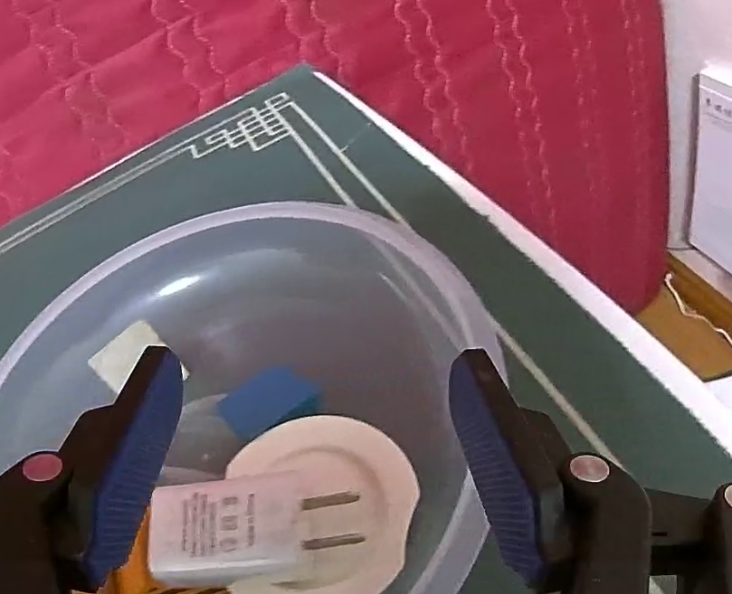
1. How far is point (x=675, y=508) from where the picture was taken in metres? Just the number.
0.076
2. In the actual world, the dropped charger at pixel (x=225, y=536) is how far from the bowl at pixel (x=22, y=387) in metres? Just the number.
0.150
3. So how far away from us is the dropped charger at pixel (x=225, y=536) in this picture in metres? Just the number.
0.134
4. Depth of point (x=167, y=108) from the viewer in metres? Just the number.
0.427
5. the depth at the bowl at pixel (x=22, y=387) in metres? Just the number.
0.221
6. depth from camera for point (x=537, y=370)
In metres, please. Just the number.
0.193
